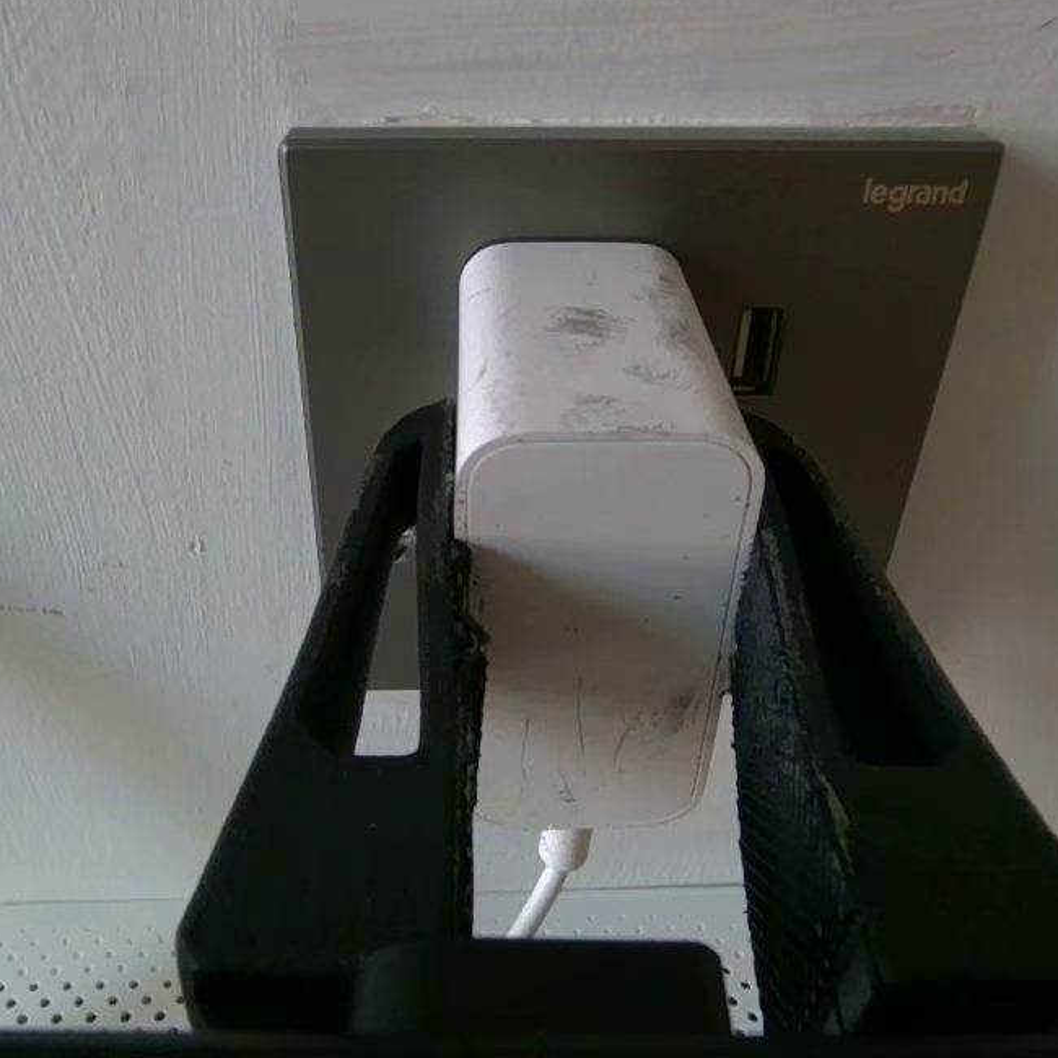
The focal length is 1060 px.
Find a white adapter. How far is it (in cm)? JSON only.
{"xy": [601, 536], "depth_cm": 10.4}
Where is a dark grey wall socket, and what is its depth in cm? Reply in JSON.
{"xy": [886, 293], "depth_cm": 14.0}
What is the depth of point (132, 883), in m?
0.207
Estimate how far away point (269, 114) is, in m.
0.131
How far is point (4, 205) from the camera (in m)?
0.135
